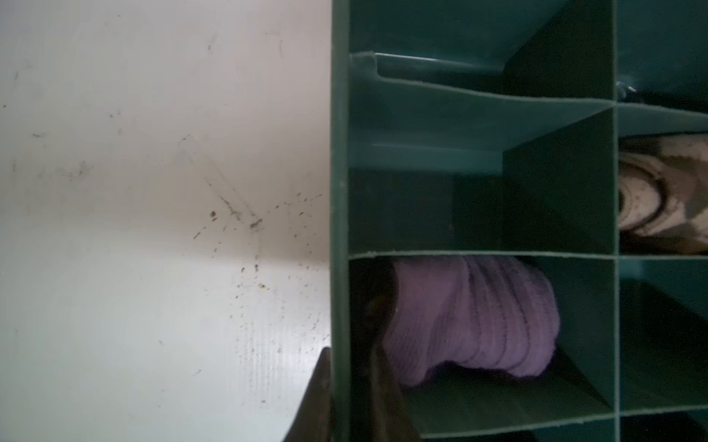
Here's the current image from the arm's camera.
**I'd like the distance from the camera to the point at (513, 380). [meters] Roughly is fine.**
around 0.11m

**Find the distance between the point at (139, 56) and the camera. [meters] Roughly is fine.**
around 0.19m

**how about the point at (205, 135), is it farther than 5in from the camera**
yes

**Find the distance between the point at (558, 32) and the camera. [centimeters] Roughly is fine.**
around 13cm

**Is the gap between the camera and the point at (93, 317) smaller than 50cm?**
yes

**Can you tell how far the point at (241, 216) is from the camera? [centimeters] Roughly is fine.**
around 19cm

